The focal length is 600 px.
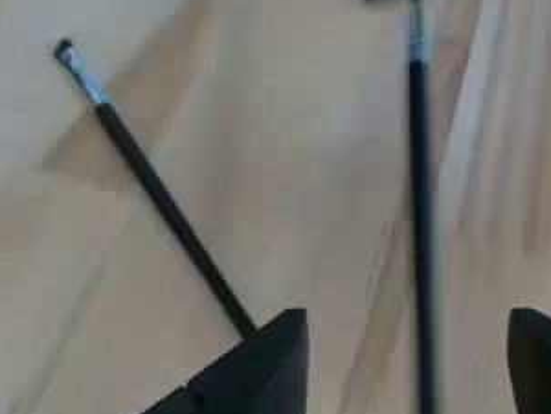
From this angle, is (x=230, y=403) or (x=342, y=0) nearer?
(x=230, y=403)

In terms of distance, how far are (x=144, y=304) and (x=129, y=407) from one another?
29 mm

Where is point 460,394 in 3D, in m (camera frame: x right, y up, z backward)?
(0.051, -0.052, -0.157)

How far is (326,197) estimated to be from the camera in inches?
7.57

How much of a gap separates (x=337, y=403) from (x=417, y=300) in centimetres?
3.8

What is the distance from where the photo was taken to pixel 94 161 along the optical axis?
0.666ft

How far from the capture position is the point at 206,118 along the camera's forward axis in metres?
0.211

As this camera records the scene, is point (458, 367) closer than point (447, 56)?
Yes

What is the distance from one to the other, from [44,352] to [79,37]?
0.390 feet

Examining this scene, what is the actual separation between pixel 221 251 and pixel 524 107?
4.72 inches

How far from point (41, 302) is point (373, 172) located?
10.7 centimetres

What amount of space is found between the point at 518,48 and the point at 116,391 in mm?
186

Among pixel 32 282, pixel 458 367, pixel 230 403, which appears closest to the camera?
pixel 230 403

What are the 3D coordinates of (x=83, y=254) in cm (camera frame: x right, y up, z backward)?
(-5.6, -1.4, -18.6)

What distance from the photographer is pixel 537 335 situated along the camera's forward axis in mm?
88

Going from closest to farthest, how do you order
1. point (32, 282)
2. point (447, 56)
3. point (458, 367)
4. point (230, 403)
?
point (230, 403) → point (458, 367) → point (32, 282) → point (447, 56)

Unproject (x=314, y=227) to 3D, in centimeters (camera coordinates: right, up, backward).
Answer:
(1.3, -0.6, -18.7)

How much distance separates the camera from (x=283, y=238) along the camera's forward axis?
185 mm

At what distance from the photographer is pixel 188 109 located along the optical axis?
21.3cm

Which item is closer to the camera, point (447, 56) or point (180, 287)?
point (180, 287)

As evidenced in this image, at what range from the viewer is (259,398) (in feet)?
0.231

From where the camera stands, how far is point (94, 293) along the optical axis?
17.9 centimetres

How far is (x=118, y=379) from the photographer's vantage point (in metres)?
0.165
